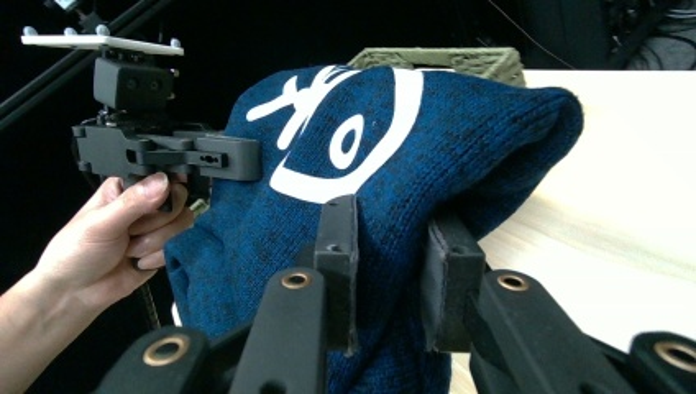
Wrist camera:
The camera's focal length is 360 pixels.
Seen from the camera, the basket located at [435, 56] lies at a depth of 418 millimetres.
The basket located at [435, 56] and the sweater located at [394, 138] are 366 millimetres apart.
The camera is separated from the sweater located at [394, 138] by 97 millimetres.
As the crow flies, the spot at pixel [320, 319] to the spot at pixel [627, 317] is 286 millimetres.
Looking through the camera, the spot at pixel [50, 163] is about 888 millimetres away.
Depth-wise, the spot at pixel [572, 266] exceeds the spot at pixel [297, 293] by 229 millimetres.
